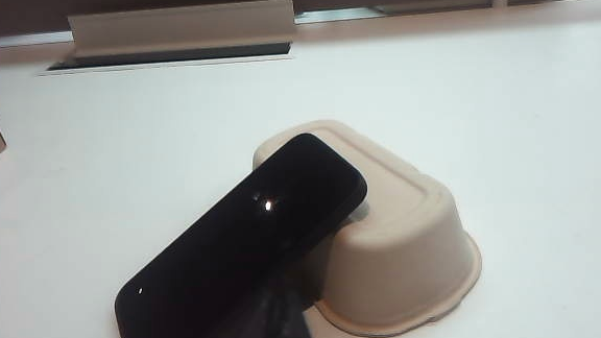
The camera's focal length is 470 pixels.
Which vertical edge of the picture, left or right, is nearest to the phone?
Answer:
left
Is the beige pulp tray at (398, 266) closer to the image's right edge than to its left edge?
Answer:
yes
